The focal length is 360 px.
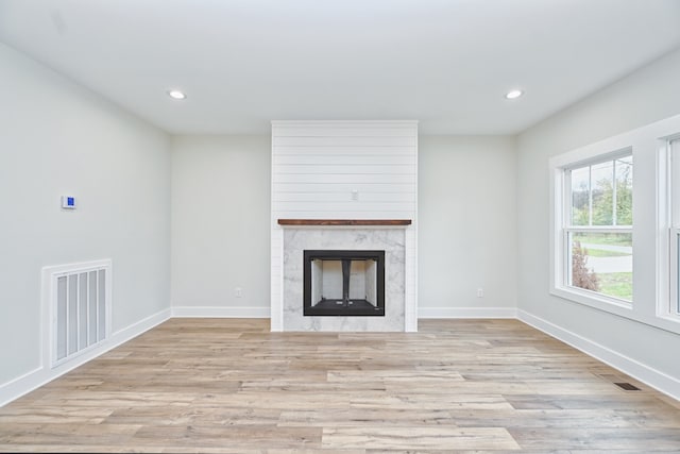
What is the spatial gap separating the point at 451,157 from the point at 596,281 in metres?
2.20

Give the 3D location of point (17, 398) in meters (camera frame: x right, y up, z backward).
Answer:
(-2.22, -1.18, -2.45)

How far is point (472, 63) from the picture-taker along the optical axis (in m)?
2.68

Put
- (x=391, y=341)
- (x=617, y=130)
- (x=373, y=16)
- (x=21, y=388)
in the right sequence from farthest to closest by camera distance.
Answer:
(x=391, y=341) > (x=617, y=130) > (x=21, y=388) > (x=373, y=16)

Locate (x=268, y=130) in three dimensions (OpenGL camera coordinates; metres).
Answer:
(-0.91, 1.23, -4.50)

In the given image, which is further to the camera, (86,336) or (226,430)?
(86,336)

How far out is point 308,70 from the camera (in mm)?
2795

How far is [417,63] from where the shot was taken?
267 centimetres

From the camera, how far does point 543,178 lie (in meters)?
4.11

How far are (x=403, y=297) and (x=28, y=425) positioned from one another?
3313 millimetres

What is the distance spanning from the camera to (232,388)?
2.63 metres

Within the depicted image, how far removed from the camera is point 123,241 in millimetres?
3719

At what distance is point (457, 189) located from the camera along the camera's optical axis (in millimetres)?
4762

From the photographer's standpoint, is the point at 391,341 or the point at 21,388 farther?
the point at 391,341

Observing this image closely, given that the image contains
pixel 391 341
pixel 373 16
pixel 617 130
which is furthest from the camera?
pixel 391 341

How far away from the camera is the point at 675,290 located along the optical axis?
8.43 feet

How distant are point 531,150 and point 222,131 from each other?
3.88 meters

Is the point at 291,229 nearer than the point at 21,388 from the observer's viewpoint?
No

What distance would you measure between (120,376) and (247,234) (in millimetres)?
2278

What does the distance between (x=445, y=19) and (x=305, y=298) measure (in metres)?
3.09

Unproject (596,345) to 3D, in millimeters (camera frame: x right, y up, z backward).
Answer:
(2342, -1076, -3242)

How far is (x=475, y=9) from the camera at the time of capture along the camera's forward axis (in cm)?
202

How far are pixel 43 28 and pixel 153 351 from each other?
2.74 meters
